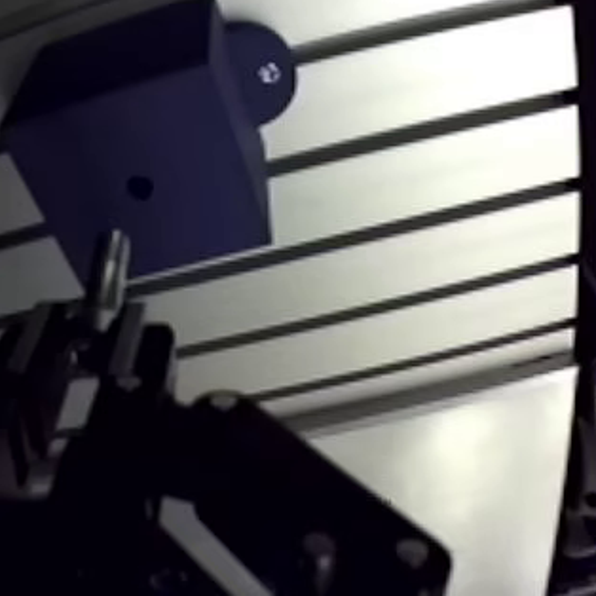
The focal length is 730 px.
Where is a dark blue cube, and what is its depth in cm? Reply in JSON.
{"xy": [130, 133], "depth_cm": 23.3}
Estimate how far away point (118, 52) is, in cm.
25.0
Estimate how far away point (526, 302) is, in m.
0.379
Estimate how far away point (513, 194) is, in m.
0.340
